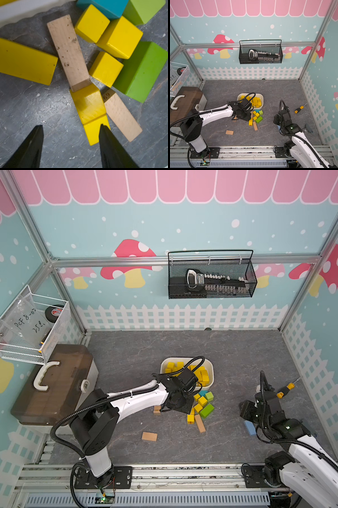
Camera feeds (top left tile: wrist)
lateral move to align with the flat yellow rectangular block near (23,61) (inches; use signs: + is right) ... -1.8
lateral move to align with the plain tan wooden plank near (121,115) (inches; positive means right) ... +2.6
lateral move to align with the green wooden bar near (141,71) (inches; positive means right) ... +3.1
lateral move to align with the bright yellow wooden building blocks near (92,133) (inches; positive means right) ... +1.0
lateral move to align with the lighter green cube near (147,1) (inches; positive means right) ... +2.9
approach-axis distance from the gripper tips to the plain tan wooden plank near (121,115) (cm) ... 4.3
